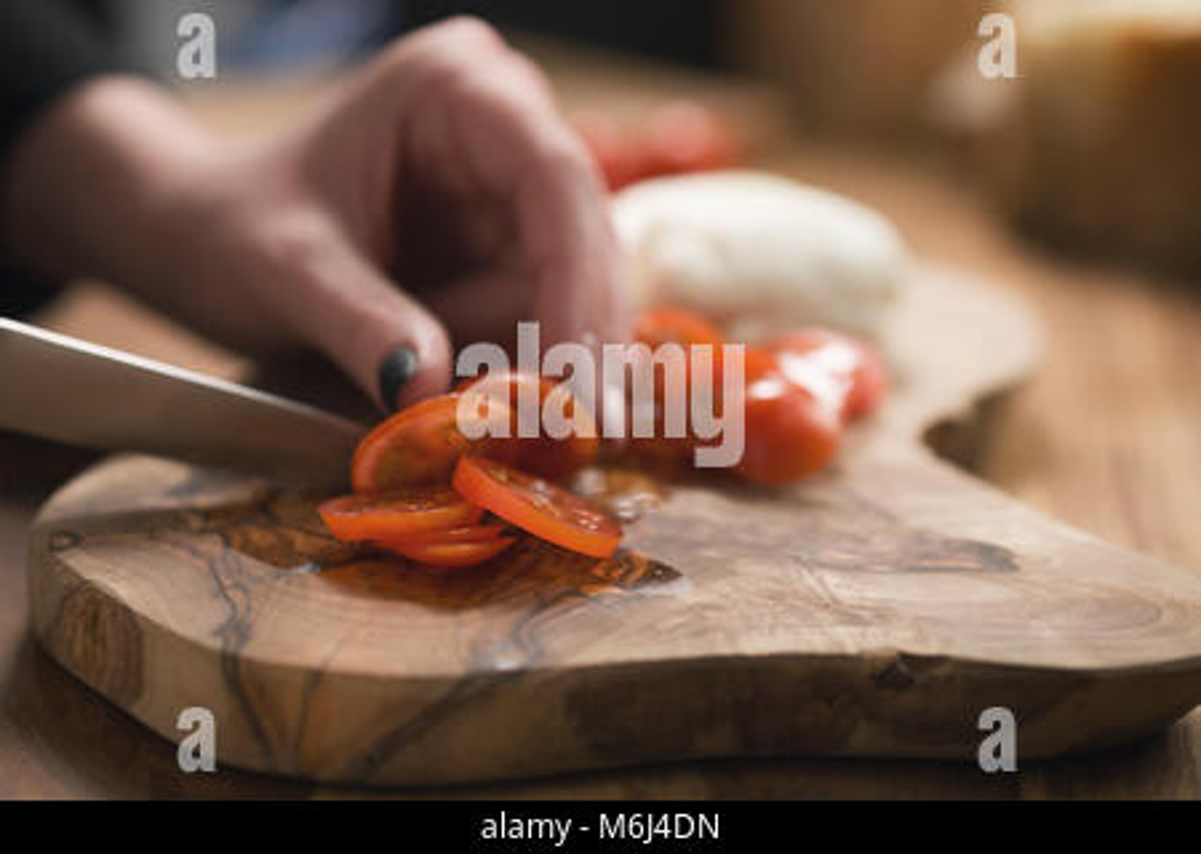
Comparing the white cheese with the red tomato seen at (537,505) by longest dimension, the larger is the white cheese.
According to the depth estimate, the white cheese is 608 mm from the camera.
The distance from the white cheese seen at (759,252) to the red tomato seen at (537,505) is 170 mm.
